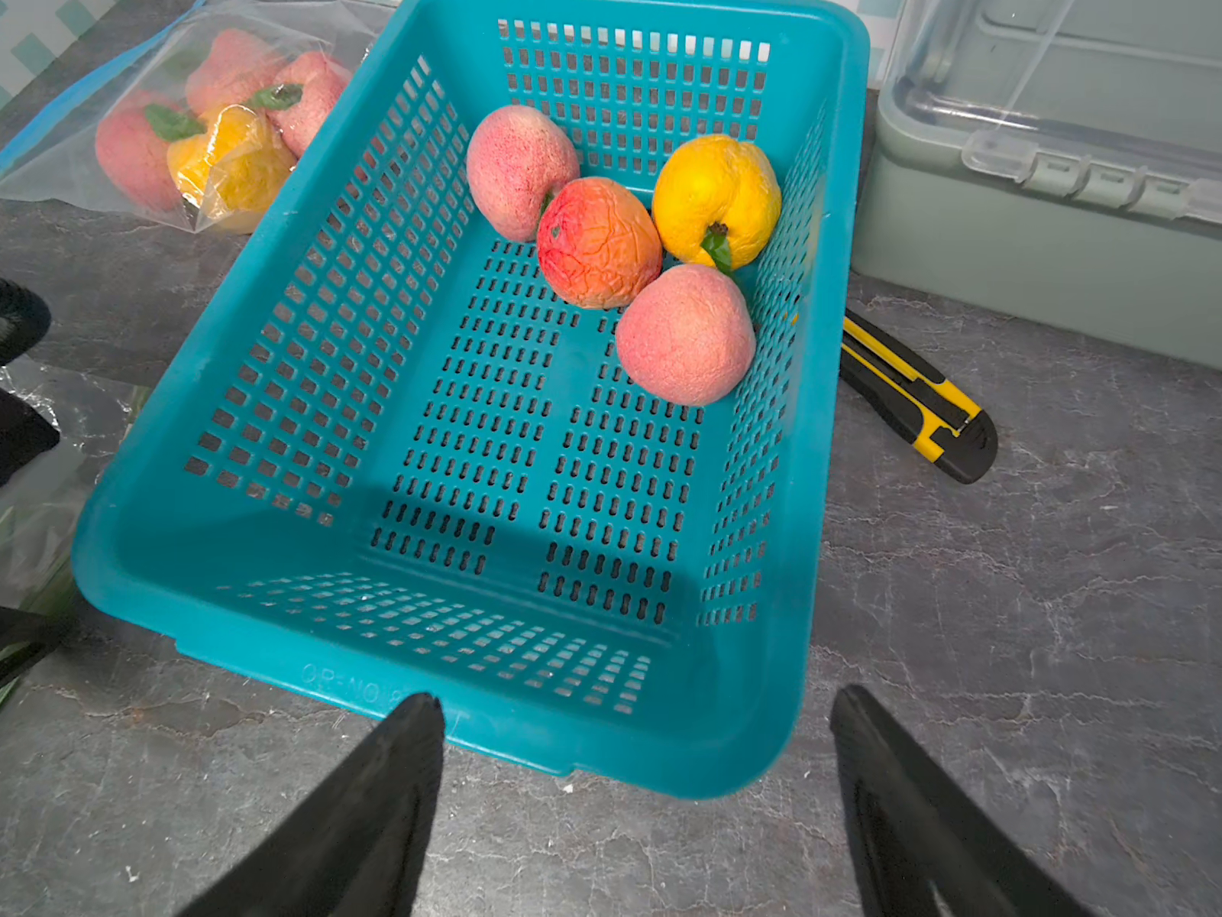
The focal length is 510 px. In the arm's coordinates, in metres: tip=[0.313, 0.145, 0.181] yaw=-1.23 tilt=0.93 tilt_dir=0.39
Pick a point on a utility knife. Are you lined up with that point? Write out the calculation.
Utility knife: pixel (919, 404)
Where the gripper would land if it went straight down: (650, 729)
Offset right in the image ≈ 0.147 m
Offset up in the image ≈ 0.148 m
Image right, in the arm's axes = (cos(yaw), sin(yaw)) = (cos(-1.23), sin(-1.23)) = (0.334, -0.942)
Image up, in the arm's axes = (-sin(yaw), cos(yaw)) = (0.942, 0.334)
Move = offset right × image right + offset up × image up = 0.147 × (0.334, -0.942) + 0.148 × (0.942, 0.334) = (0.189, -0.089) m
New position = tip + move = (0.313, 0.145) + (0.189, -0.089) = (0.502, 0.056) m
Distance to move = √(0.189² + (-0.089)²) = 0.209 m
Lined up (within 0.02 m)? 0.209 ≥ 0.02, so no
